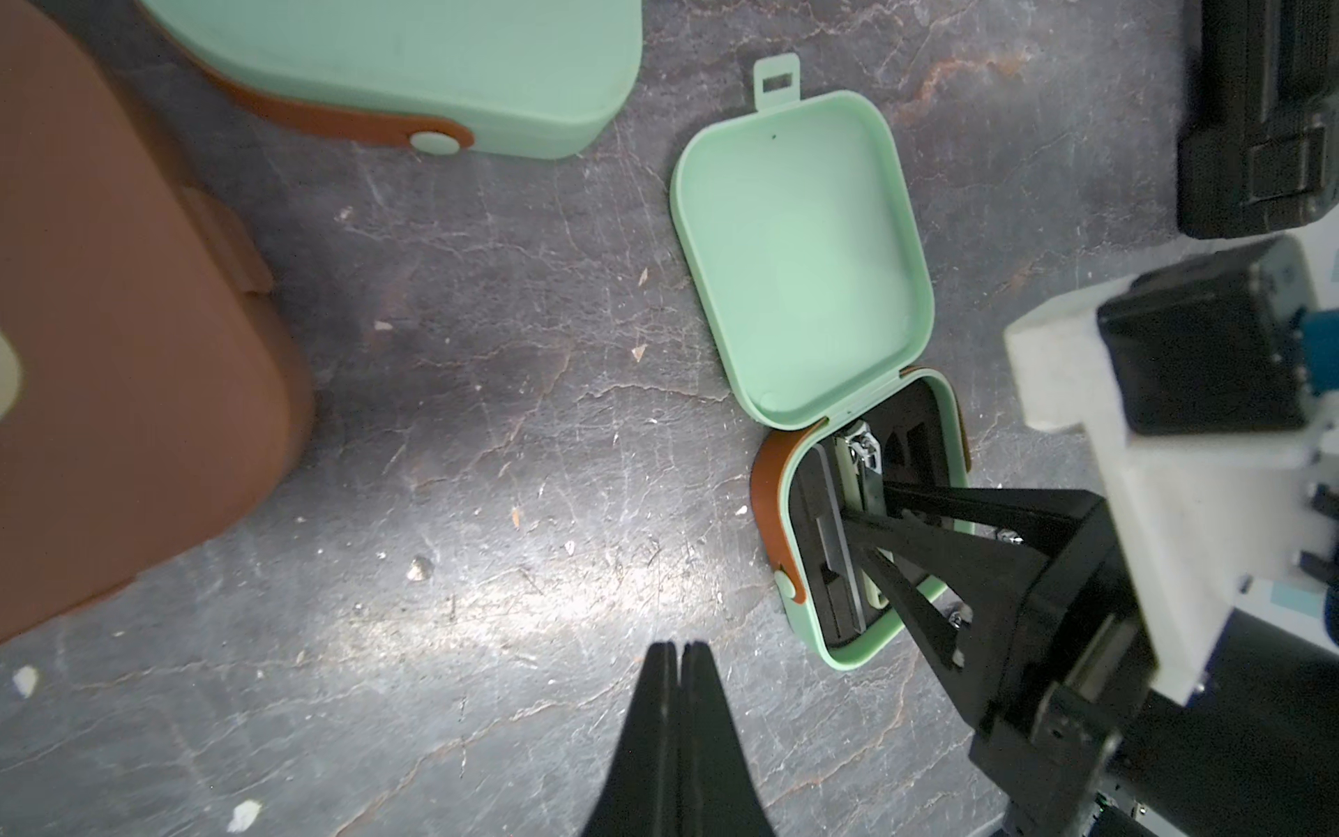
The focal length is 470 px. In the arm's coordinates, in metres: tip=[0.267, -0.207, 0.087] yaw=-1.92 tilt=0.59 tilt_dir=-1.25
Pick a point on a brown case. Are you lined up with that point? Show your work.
Brown case: pixel (155, 425)
Where the gripper would land: (572, 540)
Gap right in the picture ≈ -0.090 m
Gap up in the picture ≈ 0.047 m
Picture right, in the arm's axes = (cos(yaw), sin(yaw)) = (cos(-1.92), sin(-1.92)) = (-0.342, -0.940)
Picture up, in the arm's axes = (-sin(yaw), cos(yaw)) = (0.940, -0.342)
Move = gap right · picture right + gap up · picture up = -0.090 · (-0.342, -0.940) + 0.047 · (0.940, -0.342) = (0.075, 0.069) m
Target = tip + move = (0.267, -0.207) + (0.075, 0.069) = (0.342, -0.138) m
Length of the move = √(0.075² + 0.069²) = 0.102 m
Lined up (within 0.02 m)? 0.102 ≥ 0.02, so no
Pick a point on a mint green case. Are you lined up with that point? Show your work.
Mint green case: pixel (523, 68)
Where the gripper would land: (572, 540)
Gap right in the picture ≈ -0.017 m
Gap up in the picture ≈ 0.125 m
Picture right, in the arm's axes = (cos(yaw), sin(yaw)) = (cos(-1.92), sin(-1.92)) = (-0.342, -0.940)
Picture up, in the arm's axes = (-sin(yaw), cos(yaw)) = (0.940, -0.342)
Move = gap right · picture right + gap up · picture up = -0.017 · (-0.342, -0.940) + 0.125 · (0.940, -0.342) = (0.123, -0.027) m
Target = tip + move = (0.267, -0.207) + (0.123, -0.027) = (0.390, -0.234) m
Length of the move = √(0.123² + (-0.027)²) = 0.126 m
Lined up (within 0.02 m)? 0.126 ≥ 0.02, so no
